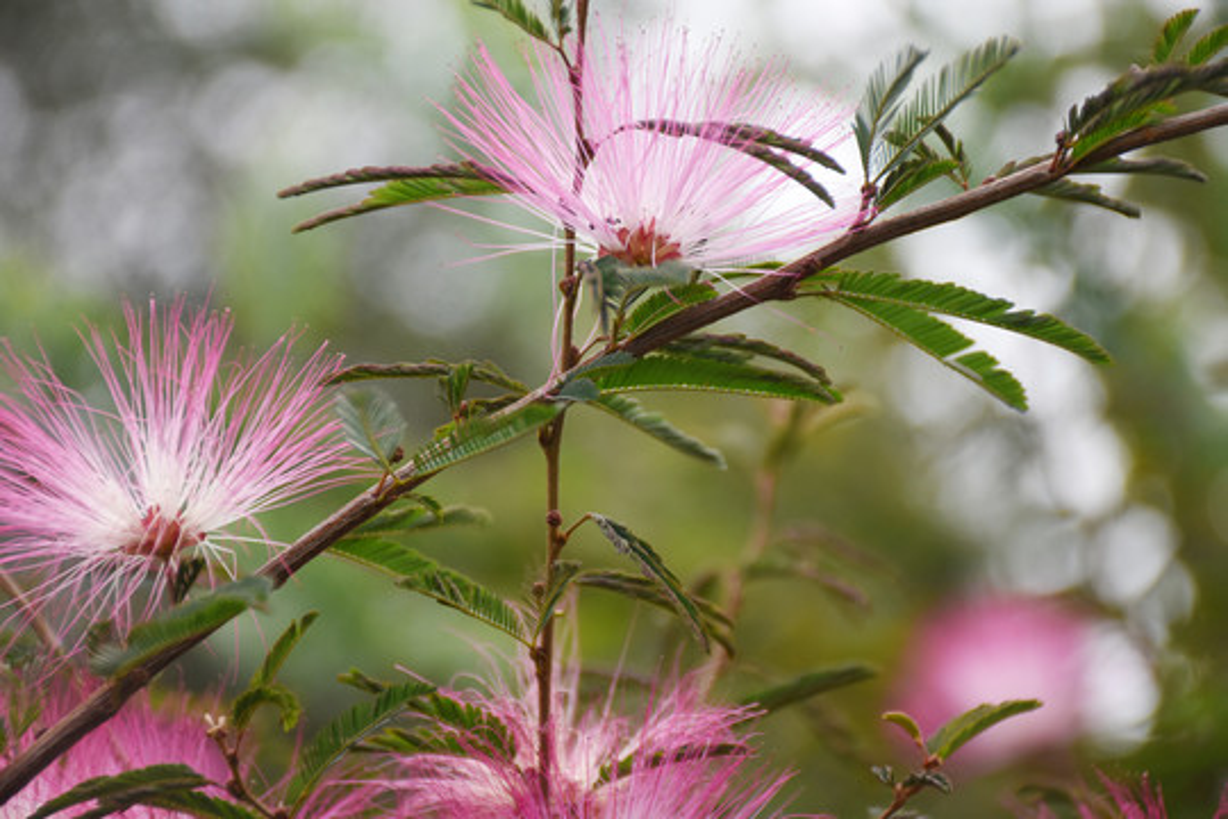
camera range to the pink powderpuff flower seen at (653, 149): 0.244 meters
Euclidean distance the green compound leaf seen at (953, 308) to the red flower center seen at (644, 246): 0.040 meters
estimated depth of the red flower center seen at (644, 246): 0.245 meters
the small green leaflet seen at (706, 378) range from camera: 0.243 meters
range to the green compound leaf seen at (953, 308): 0.239 meters
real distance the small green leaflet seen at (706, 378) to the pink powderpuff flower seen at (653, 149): 0.030 meters
